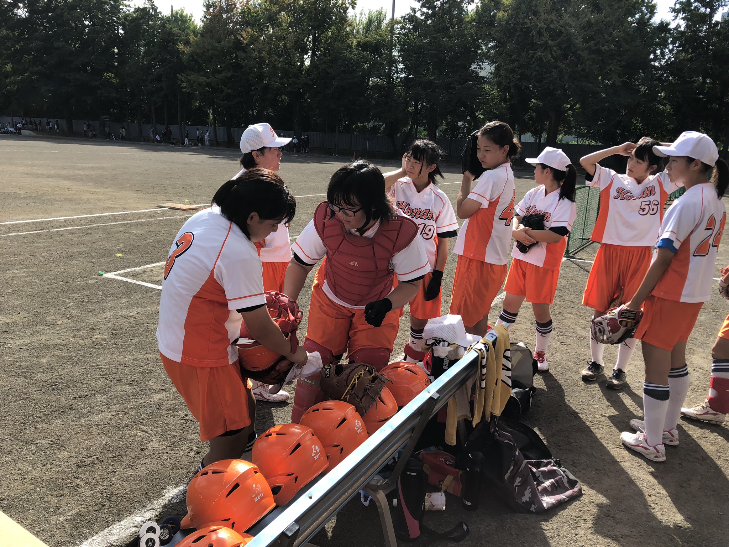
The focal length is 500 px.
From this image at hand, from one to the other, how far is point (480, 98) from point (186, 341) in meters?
41.9

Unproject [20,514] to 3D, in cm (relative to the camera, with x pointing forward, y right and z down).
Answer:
(289, -199, 139)

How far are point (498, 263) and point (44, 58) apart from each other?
63247mm

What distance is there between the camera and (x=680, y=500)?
323 cm

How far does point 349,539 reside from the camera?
2.80m

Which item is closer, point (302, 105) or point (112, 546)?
point (112, 546)

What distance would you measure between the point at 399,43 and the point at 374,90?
14.5ft

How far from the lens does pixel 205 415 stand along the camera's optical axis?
2.61m

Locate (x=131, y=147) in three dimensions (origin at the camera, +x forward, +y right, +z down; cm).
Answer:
(3950, -1842, -995)

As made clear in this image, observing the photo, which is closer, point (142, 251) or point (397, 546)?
point (397, 546)

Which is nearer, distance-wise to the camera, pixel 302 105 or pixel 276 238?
pixel 276 238

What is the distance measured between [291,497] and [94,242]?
27.3 feet

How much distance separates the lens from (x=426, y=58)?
134 ft

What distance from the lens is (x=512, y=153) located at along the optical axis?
172 inches

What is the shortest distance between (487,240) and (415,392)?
1903 millimetres

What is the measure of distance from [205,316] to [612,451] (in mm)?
3159

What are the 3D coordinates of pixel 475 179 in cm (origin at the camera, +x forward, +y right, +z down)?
(461, 103, -87)

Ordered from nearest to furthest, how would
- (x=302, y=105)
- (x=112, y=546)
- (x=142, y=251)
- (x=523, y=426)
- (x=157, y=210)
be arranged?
(x=112, y=546)
(x=523, y=426)
(x=142, y=251)
(x=157, y=210)
(x=302, y=105)

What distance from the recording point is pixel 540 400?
14.8ft

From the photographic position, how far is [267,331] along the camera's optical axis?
8.28 ft

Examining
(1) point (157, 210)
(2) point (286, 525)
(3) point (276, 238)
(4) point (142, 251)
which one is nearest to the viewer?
(2) point (286, 525)

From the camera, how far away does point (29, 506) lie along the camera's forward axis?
2.95 meters

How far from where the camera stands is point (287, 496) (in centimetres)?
229
